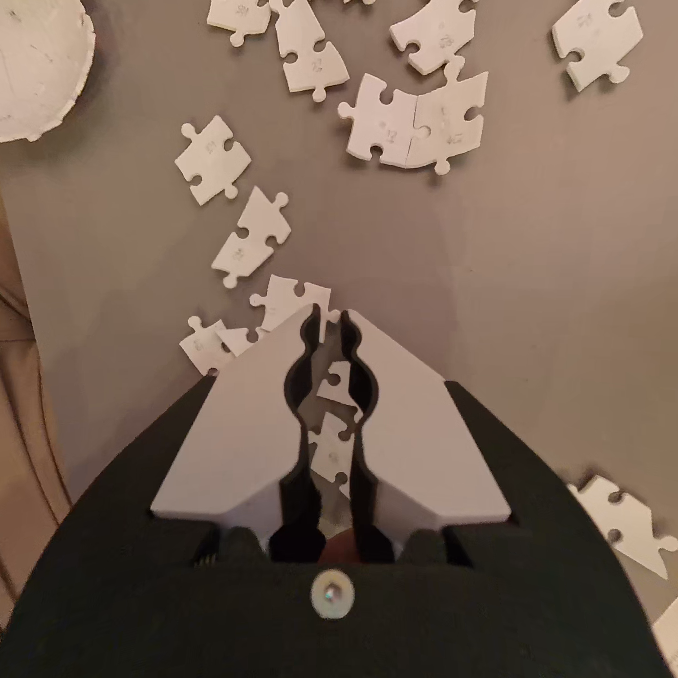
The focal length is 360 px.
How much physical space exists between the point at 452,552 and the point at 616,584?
24mm

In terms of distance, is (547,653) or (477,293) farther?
(477,293)

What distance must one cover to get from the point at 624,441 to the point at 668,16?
0.157 metres

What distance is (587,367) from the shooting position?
5.71 inches

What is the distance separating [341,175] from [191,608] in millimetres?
152

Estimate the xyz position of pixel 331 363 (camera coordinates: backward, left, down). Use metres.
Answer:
(-0.159, 0.003, 0.011)

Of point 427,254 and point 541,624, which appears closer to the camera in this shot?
point 541,624

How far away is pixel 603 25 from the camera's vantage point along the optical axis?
13.7 cm

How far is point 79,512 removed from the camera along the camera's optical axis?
61mm

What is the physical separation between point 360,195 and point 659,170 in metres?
0.111

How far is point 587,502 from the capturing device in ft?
0.475

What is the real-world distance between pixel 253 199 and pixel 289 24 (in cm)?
7.1

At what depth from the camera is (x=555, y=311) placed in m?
0.146

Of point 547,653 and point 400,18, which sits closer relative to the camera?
point 547,653

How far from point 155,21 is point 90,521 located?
205 mm

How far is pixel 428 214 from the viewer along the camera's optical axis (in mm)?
151

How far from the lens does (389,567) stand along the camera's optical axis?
0.052 metres

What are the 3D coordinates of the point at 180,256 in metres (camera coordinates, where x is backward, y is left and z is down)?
(-0.167, 0.074, -0.038)

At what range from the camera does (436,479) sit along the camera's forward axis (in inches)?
2.74

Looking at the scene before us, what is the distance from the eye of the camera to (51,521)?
0.215 m

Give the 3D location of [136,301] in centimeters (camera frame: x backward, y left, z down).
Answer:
(-17.1, 9.7, -1.8)
